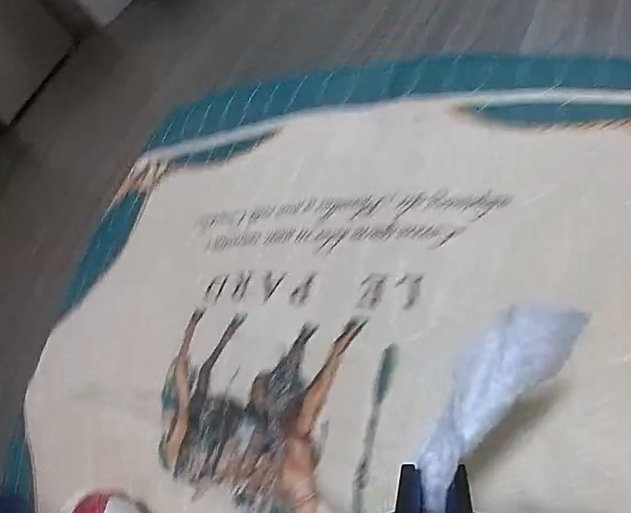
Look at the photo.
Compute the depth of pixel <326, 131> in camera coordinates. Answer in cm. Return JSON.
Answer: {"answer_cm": 27}
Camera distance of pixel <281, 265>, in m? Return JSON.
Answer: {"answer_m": 0.23}
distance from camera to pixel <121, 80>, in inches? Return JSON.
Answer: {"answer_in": 53}
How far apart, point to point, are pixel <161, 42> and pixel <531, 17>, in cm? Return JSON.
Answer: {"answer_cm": 110}
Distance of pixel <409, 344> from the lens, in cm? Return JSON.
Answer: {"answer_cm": 18}
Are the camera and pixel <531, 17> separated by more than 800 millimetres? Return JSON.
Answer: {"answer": false}
